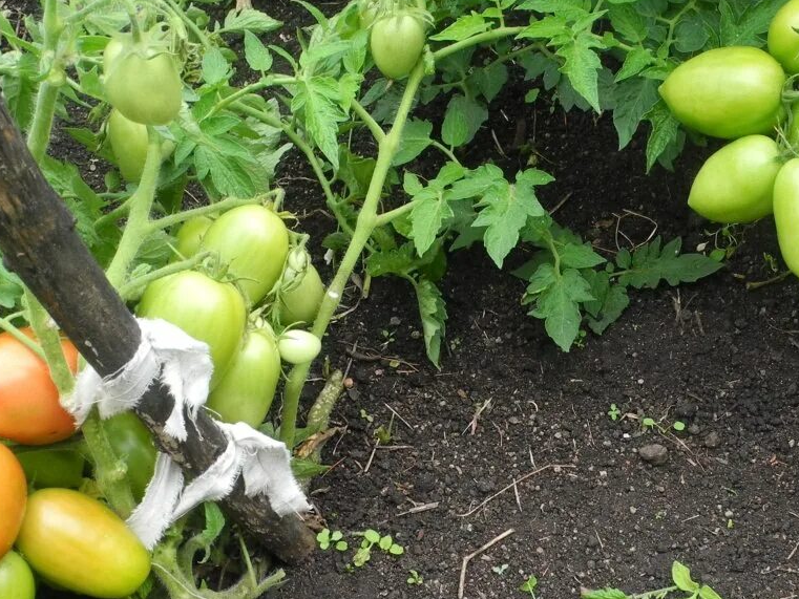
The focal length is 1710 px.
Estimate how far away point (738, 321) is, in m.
0.944
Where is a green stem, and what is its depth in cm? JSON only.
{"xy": [353, 245], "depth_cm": 84.1}
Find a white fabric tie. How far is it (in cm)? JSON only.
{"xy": [188, 397], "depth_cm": 74.2}
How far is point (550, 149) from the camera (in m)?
0.996
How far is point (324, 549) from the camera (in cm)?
86.1
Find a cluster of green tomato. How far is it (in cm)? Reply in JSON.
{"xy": [227, 245], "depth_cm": 77.1}
